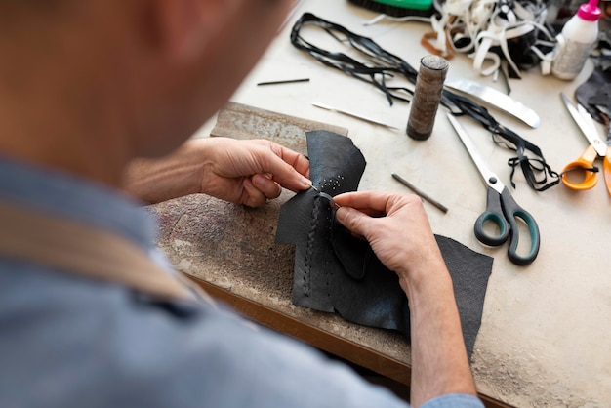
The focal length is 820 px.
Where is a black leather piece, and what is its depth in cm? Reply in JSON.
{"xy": [354, 260], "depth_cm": 88.7}
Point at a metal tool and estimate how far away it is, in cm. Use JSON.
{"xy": [500, 207], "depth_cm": 95.7}
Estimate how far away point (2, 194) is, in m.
0.526
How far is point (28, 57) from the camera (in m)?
0.528
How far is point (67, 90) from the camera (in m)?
0.538
